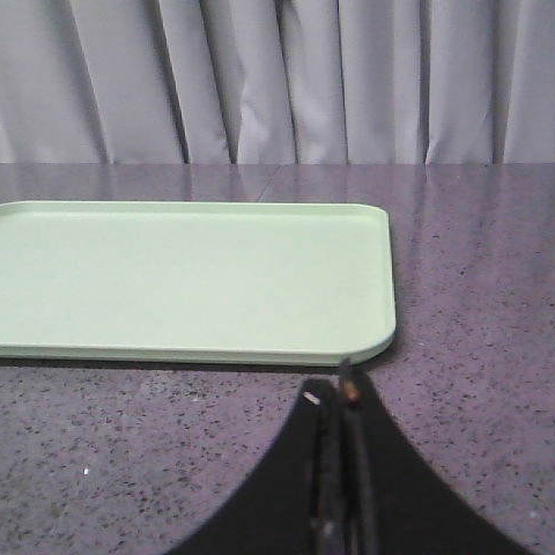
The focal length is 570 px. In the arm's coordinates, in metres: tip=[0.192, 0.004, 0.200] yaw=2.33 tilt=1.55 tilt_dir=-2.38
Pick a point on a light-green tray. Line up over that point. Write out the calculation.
Light-green tray: pixel (180, 279)
Spot straight below the gripper: below the picture
Offset right in the picture ≈ -0.113 m
Offset up in the picture ≈ 0.277 m
Picture right, in the arm's axes = (cos(yaw), sin(yaw)) = (cos(2.33), sin(2.33)) = (-0.688, 0.725)
Picture up, in the arm's axes = (-sin(yaw), cos(yaw)) = (-0.725, -0.688)
Move = offset right · picture right + offset up · picture up = -0.113 · (-0.688, 0.725) + 0.277 · (-0.725, -0.688) = (-0.123, -0.273) m
New position = tip + move = (0.192, 0.004) + (-0.123, -0.273) = (0.069, -0.269) m
Length of the move = √((-0.123)² + (-0.273)²) = 0.299 m
Lined up already (within 0.02 m)? 0.299 ≥ 0.02, so no
